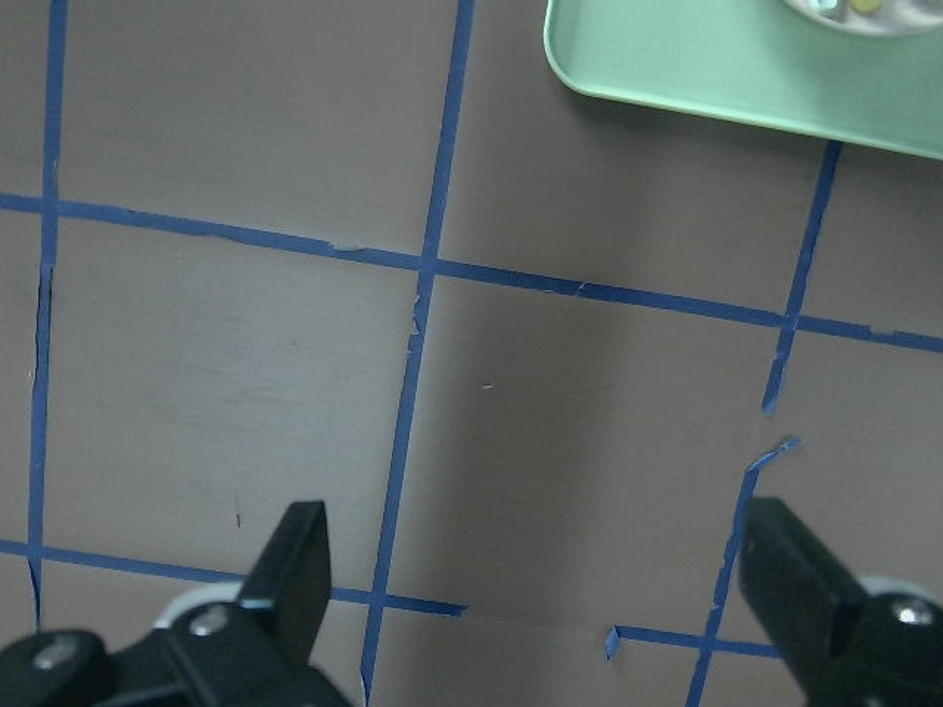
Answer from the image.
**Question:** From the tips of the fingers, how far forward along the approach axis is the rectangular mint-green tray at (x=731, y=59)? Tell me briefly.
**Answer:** 29.4 cm forward.

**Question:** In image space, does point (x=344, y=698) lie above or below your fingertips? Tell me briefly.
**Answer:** In the shot, point (x=344, y=698) is below the fingertips.

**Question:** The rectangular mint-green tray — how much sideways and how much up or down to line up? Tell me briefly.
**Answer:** Jog 13.0 cm right and 15.7 cm up.

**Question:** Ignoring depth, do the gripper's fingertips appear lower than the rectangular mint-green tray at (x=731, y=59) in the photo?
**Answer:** Yes.

